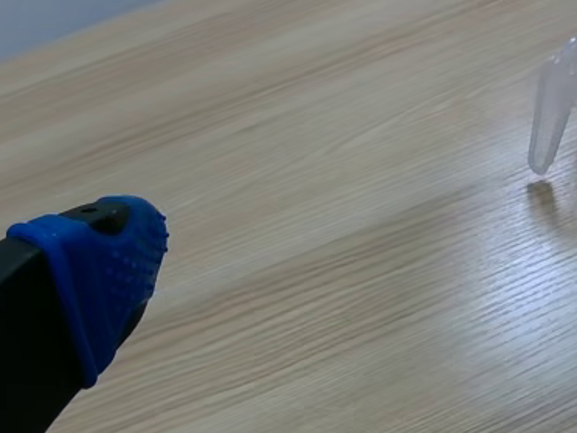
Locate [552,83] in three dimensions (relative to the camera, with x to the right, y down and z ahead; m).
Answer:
(0.153, -0.077, 0.336)

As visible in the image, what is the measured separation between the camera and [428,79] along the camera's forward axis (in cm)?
46.5

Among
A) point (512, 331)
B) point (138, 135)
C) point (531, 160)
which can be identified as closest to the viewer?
point (512, 331)

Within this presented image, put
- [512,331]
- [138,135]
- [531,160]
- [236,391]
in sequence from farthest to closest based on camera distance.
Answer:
[138,135]
[531,160]
[236,391]
[512,331]

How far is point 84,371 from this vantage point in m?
0.098

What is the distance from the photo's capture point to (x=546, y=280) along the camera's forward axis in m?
0.332

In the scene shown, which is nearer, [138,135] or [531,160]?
[531,160]

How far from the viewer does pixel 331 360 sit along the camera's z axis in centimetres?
34.0

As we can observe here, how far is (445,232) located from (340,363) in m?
0.105

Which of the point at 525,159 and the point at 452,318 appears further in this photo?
the point at 525,159

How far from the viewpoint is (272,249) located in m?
0.402

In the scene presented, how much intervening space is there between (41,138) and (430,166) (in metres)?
0.339

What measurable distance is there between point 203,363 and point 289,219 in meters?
0.109

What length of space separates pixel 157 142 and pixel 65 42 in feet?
0.735

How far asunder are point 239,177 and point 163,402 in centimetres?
16.9

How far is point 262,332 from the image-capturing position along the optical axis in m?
0.363

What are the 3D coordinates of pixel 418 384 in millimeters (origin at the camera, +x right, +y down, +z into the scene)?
(68, 88, 317)

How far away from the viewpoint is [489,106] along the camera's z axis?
0.430 meters

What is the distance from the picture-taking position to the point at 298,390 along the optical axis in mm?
334

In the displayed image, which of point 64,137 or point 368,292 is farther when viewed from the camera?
point 64,137

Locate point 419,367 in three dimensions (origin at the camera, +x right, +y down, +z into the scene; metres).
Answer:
(0.070, 0.081, 0.322)

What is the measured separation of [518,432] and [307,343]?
123 millimetres

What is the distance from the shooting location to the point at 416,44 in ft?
1.633
